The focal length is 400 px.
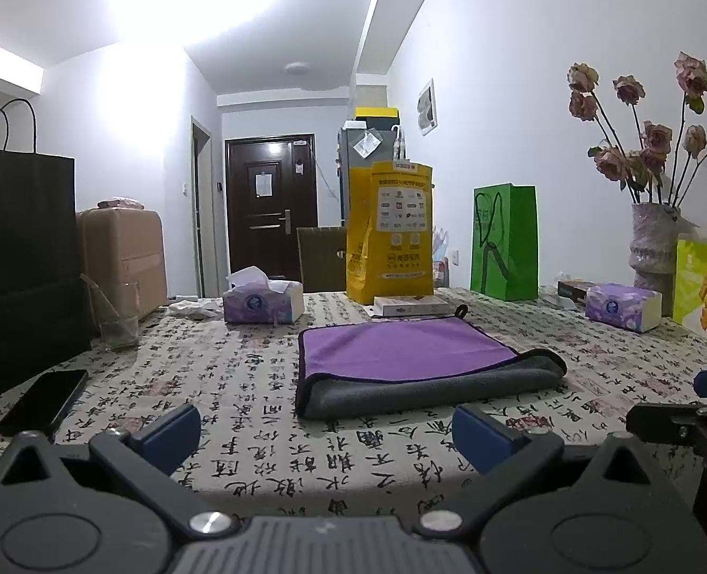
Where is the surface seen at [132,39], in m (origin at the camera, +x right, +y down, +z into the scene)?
(-1.847, -2.199, 2.521)

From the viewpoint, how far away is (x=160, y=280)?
32.85 inches

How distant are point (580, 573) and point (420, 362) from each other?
441 mm

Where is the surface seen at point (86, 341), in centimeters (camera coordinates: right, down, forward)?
(-42.9, 8.2, 52.7)

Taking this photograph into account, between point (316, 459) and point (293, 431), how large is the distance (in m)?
0.05

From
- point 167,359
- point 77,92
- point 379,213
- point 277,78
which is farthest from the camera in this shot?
point 277,78

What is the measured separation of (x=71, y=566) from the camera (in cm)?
3.5

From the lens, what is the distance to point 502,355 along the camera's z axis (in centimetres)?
48.2

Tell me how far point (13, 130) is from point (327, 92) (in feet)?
11.92

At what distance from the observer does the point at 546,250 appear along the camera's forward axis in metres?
1.33

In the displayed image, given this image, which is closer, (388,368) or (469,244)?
(388,368)

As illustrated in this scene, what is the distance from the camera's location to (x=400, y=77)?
3.17m

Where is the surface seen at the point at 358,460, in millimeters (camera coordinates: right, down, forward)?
(5, 130, 276)

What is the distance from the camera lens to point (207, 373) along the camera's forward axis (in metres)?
0.45

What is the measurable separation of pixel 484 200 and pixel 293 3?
2677mm

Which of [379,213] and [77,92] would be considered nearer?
[379,213]

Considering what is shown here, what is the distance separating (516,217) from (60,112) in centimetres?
359.7

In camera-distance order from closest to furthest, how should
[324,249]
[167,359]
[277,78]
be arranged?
1. [167,359]
2. [324,249]
3. [277,78]

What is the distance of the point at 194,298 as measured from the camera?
3.062 ft

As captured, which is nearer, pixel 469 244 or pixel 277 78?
pixel 469 244

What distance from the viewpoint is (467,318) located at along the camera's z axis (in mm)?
707

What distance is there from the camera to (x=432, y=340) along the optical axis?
0.56 meters

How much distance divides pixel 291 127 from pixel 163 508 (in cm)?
521.9
